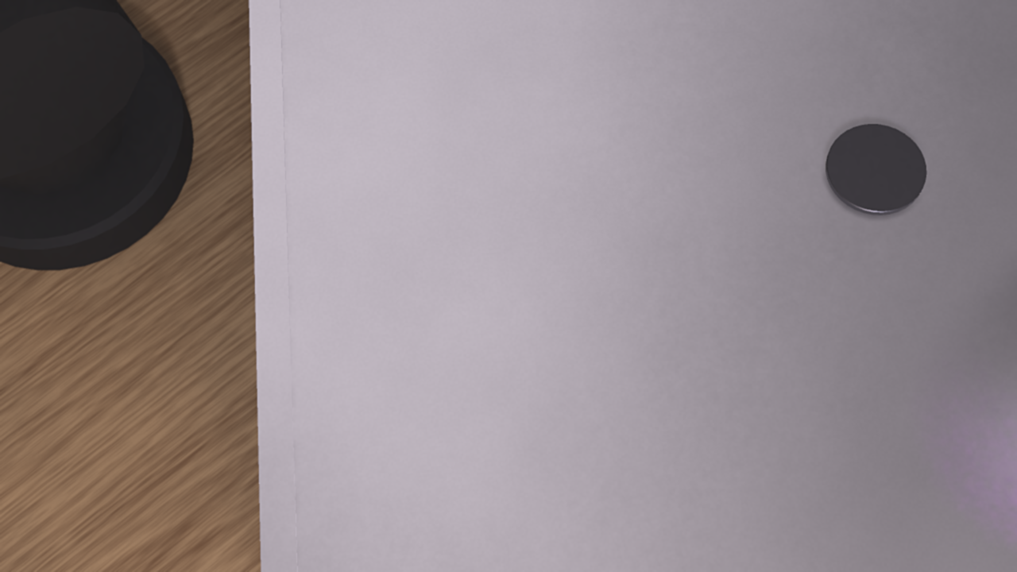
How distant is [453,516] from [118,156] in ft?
1.640

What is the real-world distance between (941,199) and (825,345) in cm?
5.1

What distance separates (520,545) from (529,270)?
6.9 cm

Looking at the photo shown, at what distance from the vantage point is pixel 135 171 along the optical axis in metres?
0.802

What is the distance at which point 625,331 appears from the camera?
37.7 centimetres

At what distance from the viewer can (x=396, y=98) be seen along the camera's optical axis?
40.3 centimetres

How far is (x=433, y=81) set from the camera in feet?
1.328

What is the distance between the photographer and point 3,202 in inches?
31.34

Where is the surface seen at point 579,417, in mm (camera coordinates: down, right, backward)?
(31, 17, -368)

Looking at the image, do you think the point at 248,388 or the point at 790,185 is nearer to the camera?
the point at 790,185

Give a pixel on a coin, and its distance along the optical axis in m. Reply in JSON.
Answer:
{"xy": [875, 169], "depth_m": 0.390}

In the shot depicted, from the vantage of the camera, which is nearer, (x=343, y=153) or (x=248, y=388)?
(x=343, y=153)

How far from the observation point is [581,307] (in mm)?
379

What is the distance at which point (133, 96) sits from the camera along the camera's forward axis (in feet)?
2.687

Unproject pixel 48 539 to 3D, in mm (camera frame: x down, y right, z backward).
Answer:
(125, -226, -762)

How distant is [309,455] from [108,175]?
1.555ft

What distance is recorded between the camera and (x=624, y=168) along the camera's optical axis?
0.394 m
